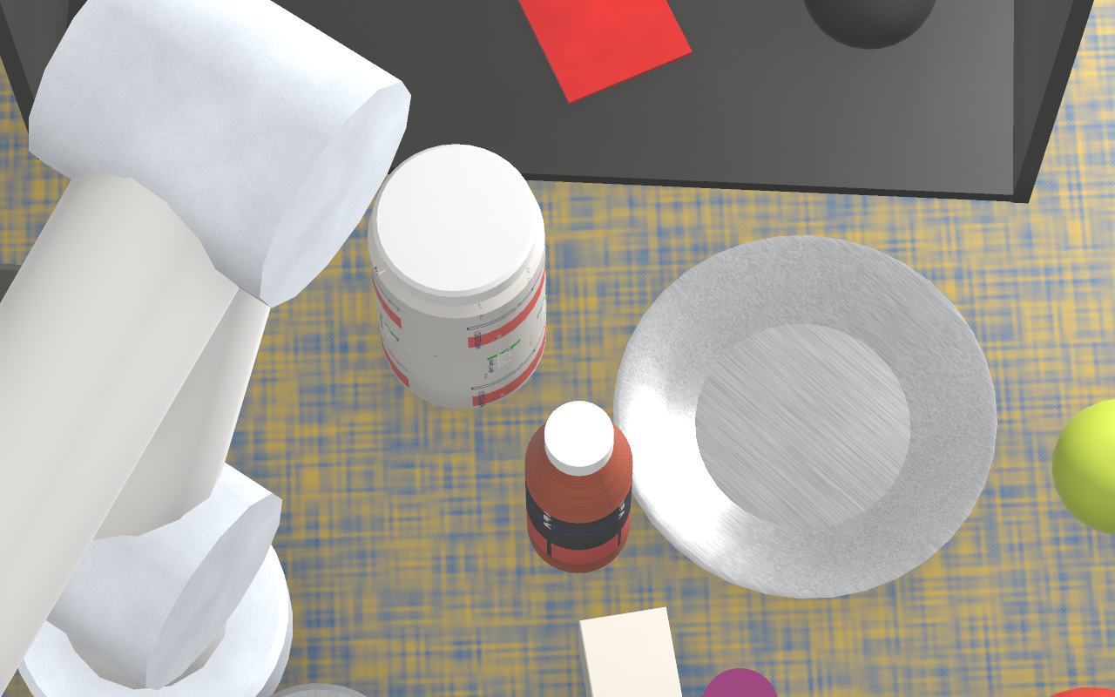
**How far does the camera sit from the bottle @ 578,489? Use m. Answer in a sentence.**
The z-distance from the camera to the bottle @ 578,489 is 1.54m.

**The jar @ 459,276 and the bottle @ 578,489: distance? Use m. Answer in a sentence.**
Taking depth into account, the jar @ 459,276 and the bottle @ 578,489 are 0.11m apart.

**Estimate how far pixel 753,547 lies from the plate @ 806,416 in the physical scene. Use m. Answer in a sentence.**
The distance separating the plate @ 806,416 and pixel 753,547 is roughly 0.07m.

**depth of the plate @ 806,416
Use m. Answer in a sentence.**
Looking through the camera, the plate @ 806,416 is about 1.66m away.

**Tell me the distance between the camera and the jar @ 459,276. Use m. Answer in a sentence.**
Relative to the camera, the jar @ 459,276 sits at a depth of 1.53m.

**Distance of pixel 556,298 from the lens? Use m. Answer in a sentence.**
From the lens, pixel 556,298 is about 1.68m away.

